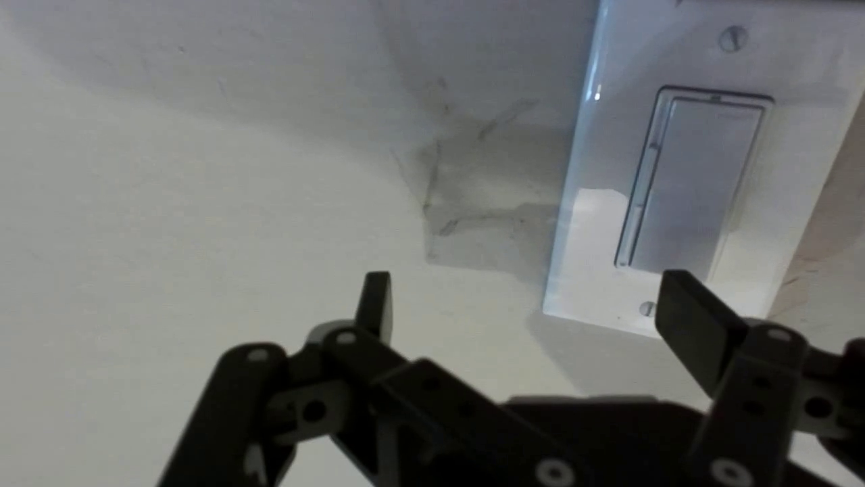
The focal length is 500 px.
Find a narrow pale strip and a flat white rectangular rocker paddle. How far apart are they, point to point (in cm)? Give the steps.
Narrow pale strip: at (639, 202), depth ≈ 17.3 cm
Flat white rectangular rocker paddle: at (699, 186), depth ≈ 16.5 cm
Offset across the image ≈ 1.7 cm
Depth offset = 17.3 − 16.5 = 0.8 cm
Distance = √(offset across the image² + depth offset²) = √(1.7² + 0.8²) = 1.9 cm
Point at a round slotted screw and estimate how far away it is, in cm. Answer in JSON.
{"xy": [732, 38], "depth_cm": 14.7}
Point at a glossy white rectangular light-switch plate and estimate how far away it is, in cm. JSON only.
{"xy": [784, 169], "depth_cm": 15.7}
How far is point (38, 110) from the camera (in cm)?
23.8
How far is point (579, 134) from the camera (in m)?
0.172
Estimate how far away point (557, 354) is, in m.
0.216
